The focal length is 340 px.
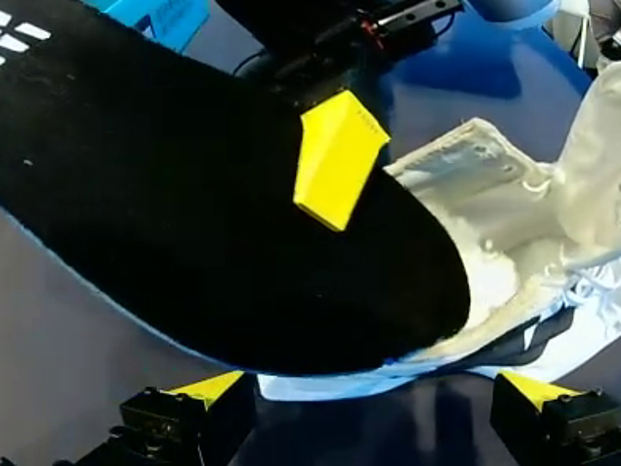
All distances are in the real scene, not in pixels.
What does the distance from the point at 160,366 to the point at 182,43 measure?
46.7 centimetres

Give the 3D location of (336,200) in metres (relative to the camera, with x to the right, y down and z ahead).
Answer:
(0.008, -0.010, 0.102)

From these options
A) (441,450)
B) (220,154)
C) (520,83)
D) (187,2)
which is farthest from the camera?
(187,2)

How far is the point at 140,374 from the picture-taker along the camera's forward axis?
19.2 cm

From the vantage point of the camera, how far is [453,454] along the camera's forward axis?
14.6cm

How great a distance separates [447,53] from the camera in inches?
14.70

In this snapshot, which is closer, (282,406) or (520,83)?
(282,406)

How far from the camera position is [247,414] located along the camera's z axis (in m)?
0.101

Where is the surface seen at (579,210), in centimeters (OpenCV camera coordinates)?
(11.2, -1.1, 10.8)

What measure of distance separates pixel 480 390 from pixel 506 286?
0.215 feet

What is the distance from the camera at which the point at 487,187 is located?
0.131 m

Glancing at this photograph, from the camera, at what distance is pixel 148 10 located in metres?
0.322

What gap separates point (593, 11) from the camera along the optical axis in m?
0.897

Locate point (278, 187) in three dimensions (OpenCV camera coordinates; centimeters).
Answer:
(-0.9, -1.2, 9.1)

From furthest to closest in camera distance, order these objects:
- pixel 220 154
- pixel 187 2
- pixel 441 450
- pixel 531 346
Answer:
pixel 187 2, pixel 441 450, pixel 531 346, pixel 220 154

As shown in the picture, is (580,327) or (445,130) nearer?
(580,327)

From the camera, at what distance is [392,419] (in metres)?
0.164

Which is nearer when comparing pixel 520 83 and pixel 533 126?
pixel 533 126

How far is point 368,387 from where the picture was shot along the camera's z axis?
165 mm

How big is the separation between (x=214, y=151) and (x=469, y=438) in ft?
0.626

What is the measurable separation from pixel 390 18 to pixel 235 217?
0.118 meters

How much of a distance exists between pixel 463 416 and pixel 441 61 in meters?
0.393

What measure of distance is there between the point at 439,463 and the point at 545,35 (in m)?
0.686
